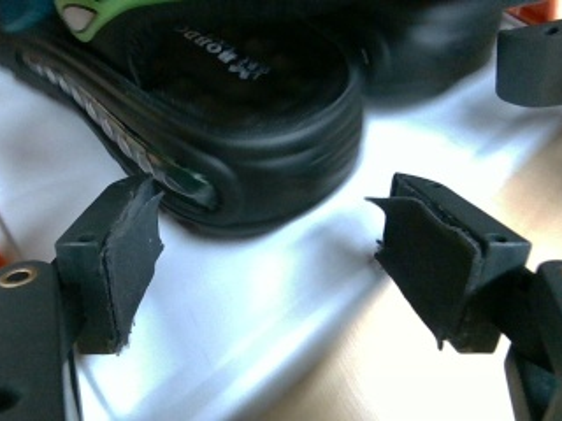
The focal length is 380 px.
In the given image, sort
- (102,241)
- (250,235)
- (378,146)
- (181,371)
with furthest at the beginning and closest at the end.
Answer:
(378,146)
(250,235)
(181,371)
(102,241)

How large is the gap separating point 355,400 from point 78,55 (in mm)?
127

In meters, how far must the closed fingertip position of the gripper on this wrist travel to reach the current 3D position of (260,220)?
0.007

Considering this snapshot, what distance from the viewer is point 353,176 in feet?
0.43

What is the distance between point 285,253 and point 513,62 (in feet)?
0.29

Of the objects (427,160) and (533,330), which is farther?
(427,160)

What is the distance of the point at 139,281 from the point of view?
7.8 centimetres

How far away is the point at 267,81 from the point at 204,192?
35 mm

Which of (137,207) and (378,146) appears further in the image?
(378,146)

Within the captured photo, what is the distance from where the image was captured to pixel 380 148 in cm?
13.9

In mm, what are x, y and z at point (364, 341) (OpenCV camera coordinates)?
(23, 37, 109)

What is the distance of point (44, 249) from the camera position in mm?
99

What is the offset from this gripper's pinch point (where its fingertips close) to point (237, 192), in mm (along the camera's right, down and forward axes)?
(-6, 0, -10)

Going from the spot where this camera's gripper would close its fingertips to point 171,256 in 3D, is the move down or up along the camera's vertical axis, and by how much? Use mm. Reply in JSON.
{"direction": "down", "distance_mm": 18}

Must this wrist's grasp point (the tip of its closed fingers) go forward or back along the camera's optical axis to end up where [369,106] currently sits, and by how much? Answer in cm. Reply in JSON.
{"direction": "forward", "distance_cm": 4.2}

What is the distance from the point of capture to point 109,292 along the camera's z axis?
0.215ft

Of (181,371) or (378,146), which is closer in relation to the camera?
(181,371)

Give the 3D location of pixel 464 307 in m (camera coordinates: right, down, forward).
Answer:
(0.034, 0.018, 0.075)

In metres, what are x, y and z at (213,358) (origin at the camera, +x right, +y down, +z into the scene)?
(-0.017, 0.036, 0.092)

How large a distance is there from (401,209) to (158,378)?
7.0cm

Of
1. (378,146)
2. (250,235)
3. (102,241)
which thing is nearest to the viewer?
(102,241)

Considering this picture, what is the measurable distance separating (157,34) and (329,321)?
0.321ft

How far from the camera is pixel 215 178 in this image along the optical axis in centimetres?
9.5

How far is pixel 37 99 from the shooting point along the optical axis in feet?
0.42

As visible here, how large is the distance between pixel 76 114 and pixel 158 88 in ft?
0.14

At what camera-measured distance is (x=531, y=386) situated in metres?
0.07

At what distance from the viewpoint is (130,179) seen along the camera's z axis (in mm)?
85
